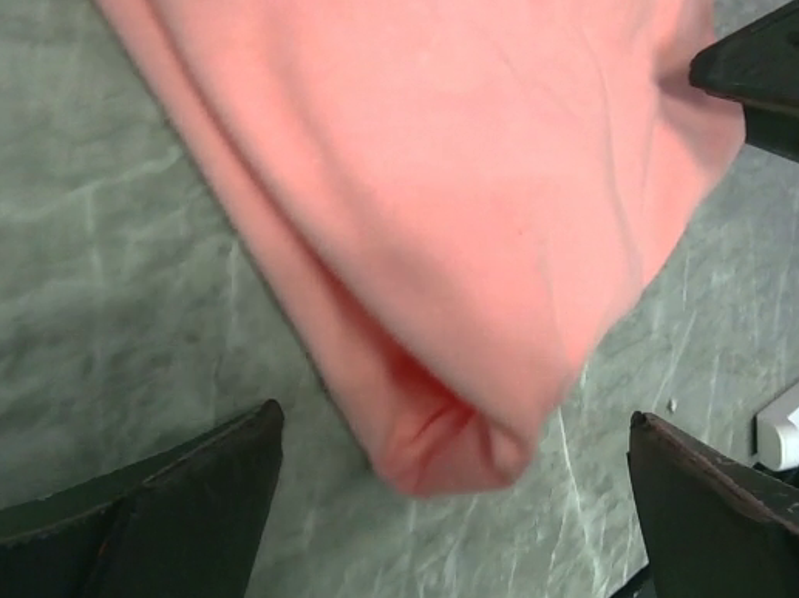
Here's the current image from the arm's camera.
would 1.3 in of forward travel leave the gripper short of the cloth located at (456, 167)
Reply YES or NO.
YES
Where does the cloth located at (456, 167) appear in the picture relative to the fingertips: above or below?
above
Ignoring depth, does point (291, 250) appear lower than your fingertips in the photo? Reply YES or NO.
NO
